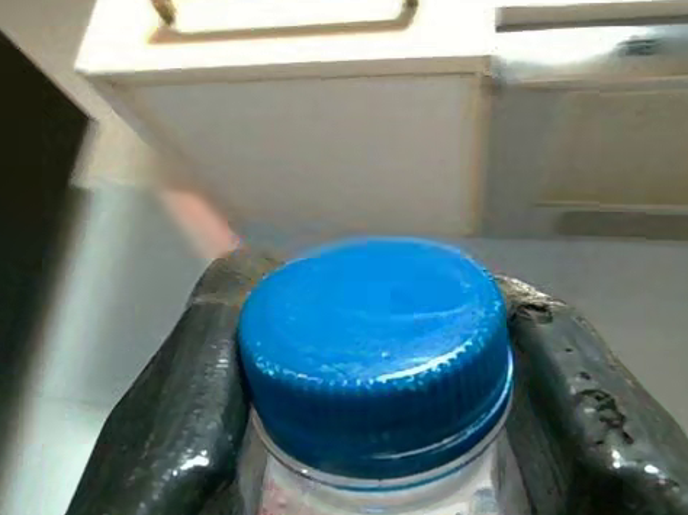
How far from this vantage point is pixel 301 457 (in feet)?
0.213

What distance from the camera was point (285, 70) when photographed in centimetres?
40.1

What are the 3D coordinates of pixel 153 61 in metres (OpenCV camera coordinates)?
(-0.139, -0.143, 0.413)

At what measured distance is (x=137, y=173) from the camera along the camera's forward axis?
791mm

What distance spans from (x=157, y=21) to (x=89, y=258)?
1.401ft

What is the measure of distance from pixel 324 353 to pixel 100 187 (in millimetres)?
783

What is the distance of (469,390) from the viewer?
0.204 feet

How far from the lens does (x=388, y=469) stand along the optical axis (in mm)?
64

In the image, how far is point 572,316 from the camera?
72 millimetres

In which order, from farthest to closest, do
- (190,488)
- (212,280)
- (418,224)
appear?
1. (418,224)
2. (212,280)
3. (190,488)

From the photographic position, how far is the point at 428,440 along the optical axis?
0.062 meters

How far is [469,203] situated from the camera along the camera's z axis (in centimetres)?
55.6

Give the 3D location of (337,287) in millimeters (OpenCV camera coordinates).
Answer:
(-1, 4, 72)

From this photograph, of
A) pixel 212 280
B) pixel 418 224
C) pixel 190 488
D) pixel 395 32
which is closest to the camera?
pixel 190 488

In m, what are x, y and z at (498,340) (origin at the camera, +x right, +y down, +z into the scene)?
(0.017, 0.009, 0.066)

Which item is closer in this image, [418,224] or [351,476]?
[351,476]

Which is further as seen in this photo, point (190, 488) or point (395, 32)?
point (395, 32)

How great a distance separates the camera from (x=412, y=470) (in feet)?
0.211

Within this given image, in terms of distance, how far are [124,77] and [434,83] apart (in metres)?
0.229

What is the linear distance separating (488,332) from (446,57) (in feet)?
1.119

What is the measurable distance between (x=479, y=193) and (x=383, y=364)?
497 mm

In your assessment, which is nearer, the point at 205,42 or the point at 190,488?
the point at 190,488

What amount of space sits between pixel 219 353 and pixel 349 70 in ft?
1.186
